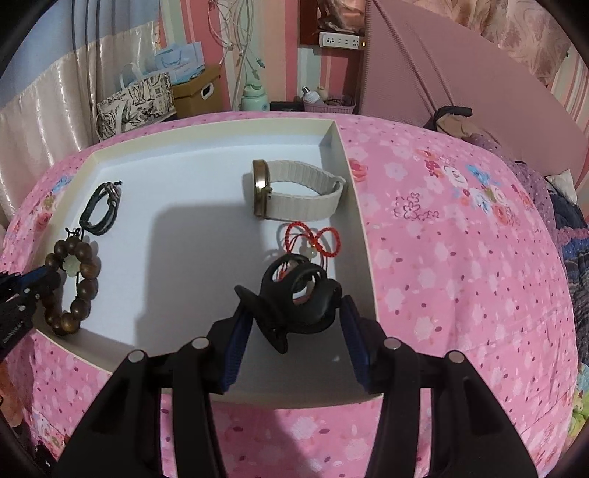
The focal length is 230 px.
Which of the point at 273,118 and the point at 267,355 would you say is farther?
the point at 273,118

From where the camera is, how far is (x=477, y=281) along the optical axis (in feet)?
0.47

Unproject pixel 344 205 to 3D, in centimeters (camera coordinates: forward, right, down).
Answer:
(16.8, 3.7, -2.7)

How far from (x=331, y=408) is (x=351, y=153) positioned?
9.15 inches

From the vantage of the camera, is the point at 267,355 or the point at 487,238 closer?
the point at 267,355

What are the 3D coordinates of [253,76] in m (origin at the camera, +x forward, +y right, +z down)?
(0.718, -0.163, -0.655)

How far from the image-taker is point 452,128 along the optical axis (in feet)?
2.04

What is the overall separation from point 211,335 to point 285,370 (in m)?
0.06

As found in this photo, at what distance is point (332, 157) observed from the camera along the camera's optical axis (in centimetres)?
20.8

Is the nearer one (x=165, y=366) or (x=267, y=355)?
(x=165, y=366)

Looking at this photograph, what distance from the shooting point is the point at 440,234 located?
6.61 inches

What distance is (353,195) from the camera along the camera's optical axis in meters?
0.15

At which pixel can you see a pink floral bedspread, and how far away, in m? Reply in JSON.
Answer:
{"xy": [459, 257], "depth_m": 0.156}

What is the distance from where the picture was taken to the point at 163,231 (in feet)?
0.58

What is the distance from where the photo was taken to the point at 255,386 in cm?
11.7

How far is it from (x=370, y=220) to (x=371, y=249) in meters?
0.03

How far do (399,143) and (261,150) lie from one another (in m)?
0.16

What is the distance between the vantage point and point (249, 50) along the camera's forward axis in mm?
622
